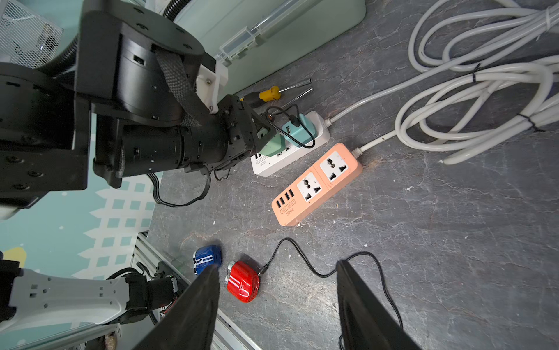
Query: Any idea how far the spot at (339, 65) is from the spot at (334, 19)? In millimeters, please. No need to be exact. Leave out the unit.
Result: 70
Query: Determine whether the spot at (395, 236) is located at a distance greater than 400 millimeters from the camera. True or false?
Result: False.
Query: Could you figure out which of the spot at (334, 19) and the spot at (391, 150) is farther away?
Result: spot at (334, 19)
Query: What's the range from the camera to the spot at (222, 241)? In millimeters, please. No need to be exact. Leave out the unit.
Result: 455
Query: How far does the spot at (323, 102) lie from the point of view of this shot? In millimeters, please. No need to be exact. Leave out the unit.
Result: 368
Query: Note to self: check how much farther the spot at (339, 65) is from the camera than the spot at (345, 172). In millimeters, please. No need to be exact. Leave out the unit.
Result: 74
